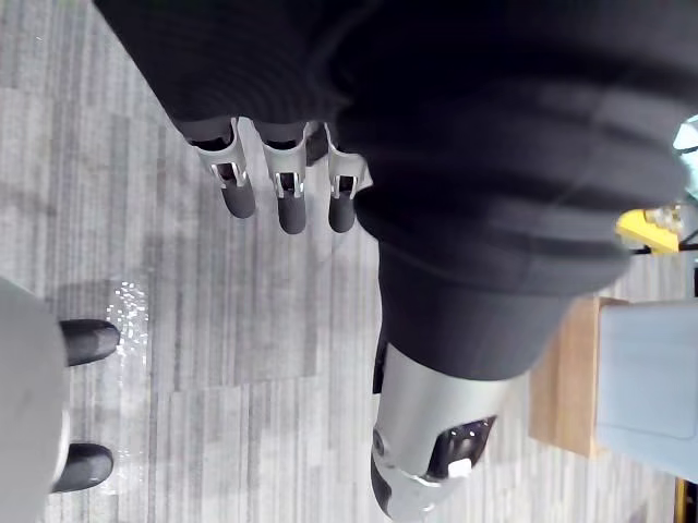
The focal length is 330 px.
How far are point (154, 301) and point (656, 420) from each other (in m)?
1.339

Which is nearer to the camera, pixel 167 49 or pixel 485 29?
pixel 485 29

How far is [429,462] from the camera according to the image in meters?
0.093

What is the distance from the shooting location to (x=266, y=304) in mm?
665

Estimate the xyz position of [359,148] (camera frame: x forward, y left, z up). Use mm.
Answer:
(68, -1, 26)

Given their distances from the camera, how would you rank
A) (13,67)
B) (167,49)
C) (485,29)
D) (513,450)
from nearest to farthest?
(485,29) < (167,49) < (13,67) < (513,450)

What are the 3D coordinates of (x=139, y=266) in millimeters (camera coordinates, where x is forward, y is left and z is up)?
(550, 361, 11)

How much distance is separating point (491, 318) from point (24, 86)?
0.731 m

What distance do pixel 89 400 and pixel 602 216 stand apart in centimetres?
66.2

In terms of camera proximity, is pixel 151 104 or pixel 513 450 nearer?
pixel 151 104

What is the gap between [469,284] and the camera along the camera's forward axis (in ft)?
0.216

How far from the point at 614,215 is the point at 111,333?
633 millimetres

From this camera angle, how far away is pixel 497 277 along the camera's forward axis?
2.50 inches

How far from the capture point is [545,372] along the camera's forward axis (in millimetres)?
1219

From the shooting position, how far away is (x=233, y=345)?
623 mm

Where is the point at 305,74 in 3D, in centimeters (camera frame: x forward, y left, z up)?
(6.5, 1.0, 3.9)

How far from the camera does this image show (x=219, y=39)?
0.063 meters

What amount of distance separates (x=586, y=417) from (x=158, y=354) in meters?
1.285

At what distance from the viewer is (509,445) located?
47.34 inches

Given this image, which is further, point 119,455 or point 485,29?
point 119,455

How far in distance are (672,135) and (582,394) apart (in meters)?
1.357

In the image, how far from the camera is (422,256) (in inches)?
2.61

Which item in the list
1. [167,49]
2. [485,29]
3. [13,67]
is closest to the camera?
[485,29]
